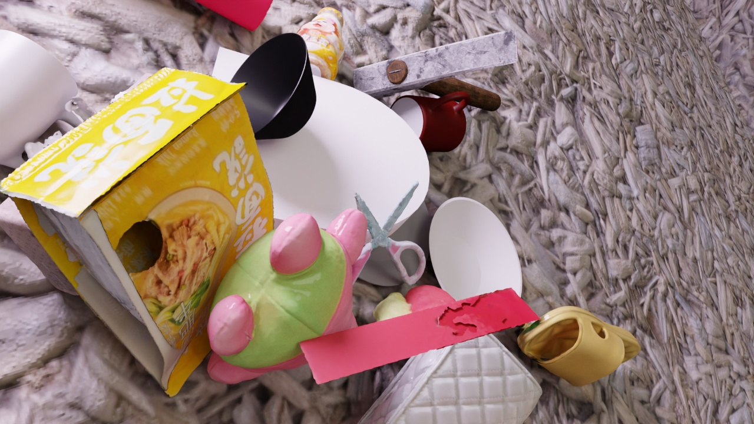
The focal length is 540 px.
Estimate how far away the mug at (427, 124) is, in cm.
72.2
